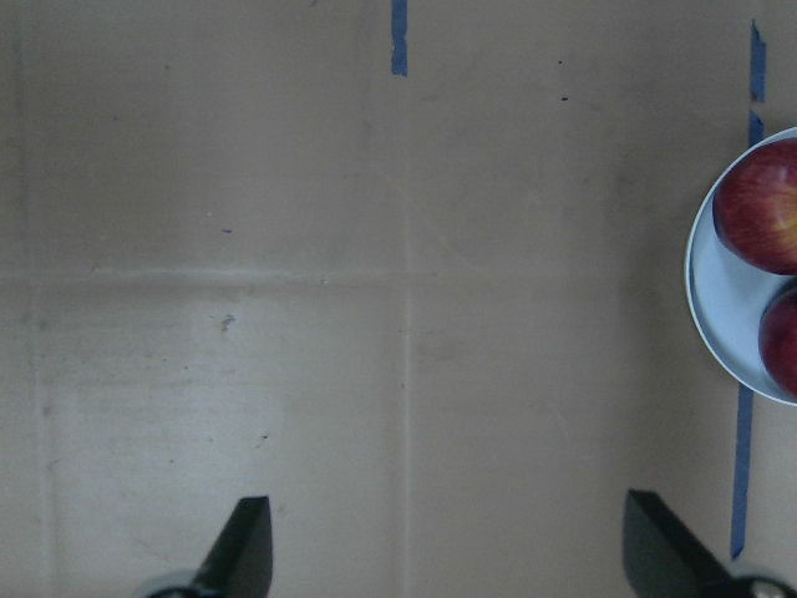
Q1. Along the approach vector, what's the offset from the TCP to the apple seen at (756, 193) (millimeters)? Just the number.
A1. 170

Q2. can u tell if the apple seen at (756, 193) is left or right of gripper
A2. right

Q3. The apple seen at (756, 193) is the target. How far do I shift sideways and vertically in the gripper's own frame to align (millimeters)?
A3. right by 183, up by 100

